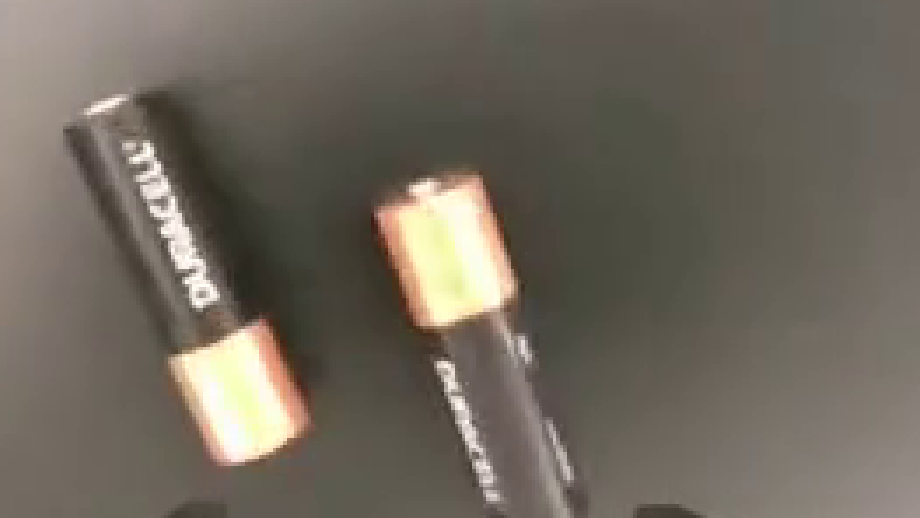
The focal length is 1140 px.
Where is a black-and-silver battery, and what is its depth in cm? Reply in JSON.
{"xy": [435, 215], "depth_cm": 15.3}
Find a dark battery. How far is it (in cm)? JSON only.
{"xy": [225, 355], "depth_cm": 16.1}
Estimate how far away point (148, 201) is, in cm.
15.7
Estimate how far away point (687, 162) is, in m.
0.159
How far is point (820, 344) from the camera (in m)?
0.166
